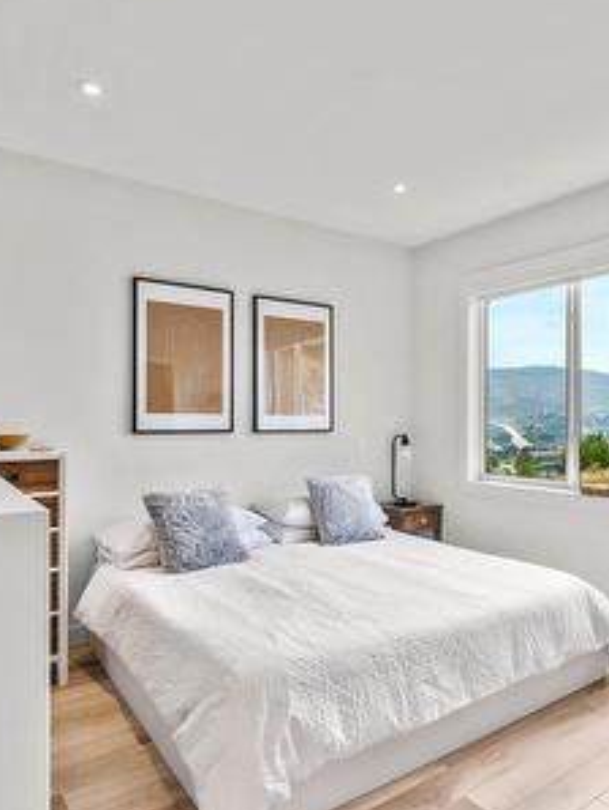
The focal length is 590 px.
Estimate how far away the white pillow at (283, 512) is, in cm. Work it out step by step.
Edge pixels: (252, 508), (309, 506)
Physical span ≈ 35.1 cm
Span in pixels = sqrt((309 - 252)^2 + (508 - 506)^2) = 57 px
Depth = focal length * physical span / span in pixels = 590 * 35.1 / 57 = 363.3 cm
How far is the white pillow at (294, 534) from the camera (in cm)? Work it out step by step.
Edge pixels: (266, 532), (317, 532)
Physical span ≈ 30.2 cm
Span in pixels = 317 - 266 = 51 px
Depth = focal length * physical span / span in pixels = 590 * 30.2 / 51 = 349.4 cm
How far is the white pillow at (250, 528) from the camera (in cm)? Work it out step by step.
Edge pixels: (238, 505), (252, 551)
Physical span ≈ 27.2 cm
Span in pixels = sqrt((252 - 238)^2 + (551 - 505)^2) = 48 px
Depth = focal length * physical span / span in pixels = 590 * 27.2 / 48 = 334.3 cm
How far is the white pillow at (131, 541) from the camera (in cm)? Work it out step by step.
Edge pixels: (95, 544), (157, 544)
Physical span ≈ 31.4 cm
Span in pixels = 157 - 95 = 62 px
Depth = focal length * physical span / span in pixels = 590 * 31.4 / 62 = 298.8 cm
